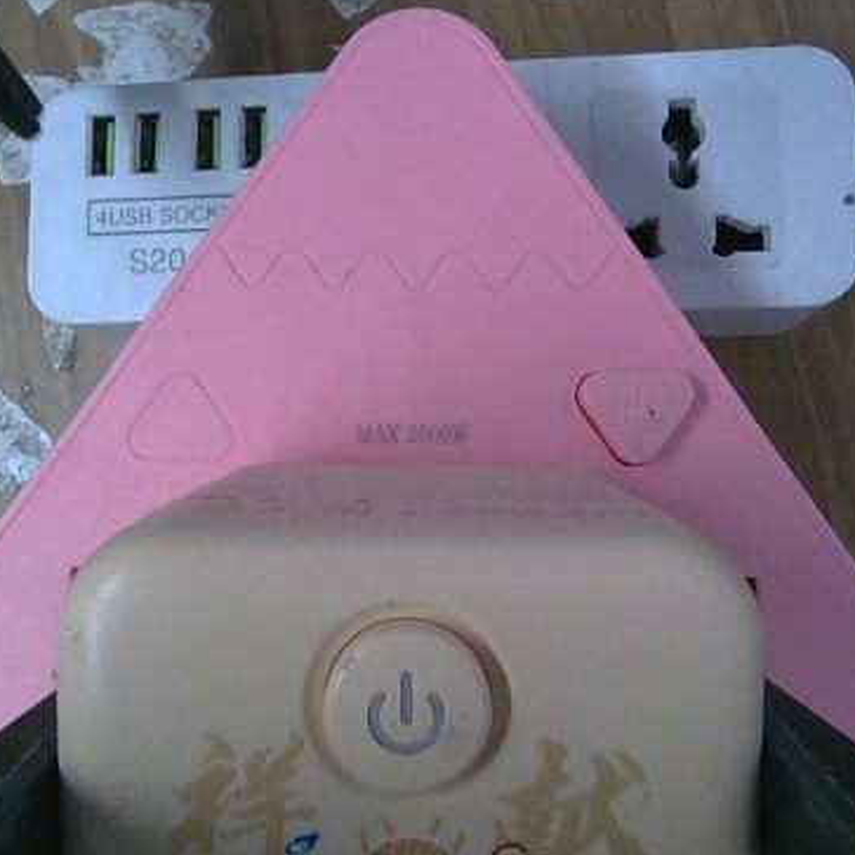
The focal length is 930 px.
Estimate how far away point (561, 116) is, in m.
0.17
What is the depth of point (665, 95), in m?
0.17
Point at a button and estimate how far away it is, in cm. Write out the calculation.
Position in the image: (406, 712)
Edge pixels: (386, 622), (428, 788)
Span in pixels = sqrt((428 - 386)^2 + (788 - 622)^2) = 171 px
Actual span ≈ 1.3 cm
Distance from the camera = focal length * actual span / span in pixels = 930 * 1.3 / 171 = 7.1 cm
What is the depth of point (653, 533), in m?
0.07
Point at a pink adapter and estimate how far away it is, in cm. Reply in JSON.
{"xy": [415, 288], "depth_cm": 13.3}
